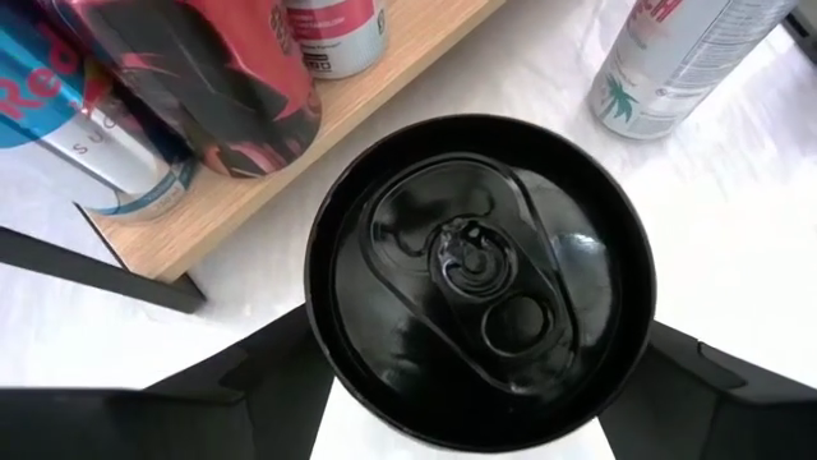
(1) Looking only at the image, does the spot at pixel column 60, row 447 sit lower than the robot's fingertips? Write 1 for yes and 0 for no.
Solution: 1.
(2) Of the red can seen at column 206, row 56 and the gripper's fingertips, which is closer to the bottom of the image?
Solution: The gripper's fingertips are nearer the bottom of the image than the red can seen at column 206, row 56.
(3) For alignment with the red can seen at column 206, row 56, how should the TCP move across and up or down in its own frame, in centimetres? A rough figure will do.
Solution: It's 7 centimetres left and 6 centimetres up.
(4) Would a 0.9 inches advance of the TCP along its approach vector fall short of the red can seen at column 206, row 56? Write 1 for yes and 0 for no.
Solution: 1
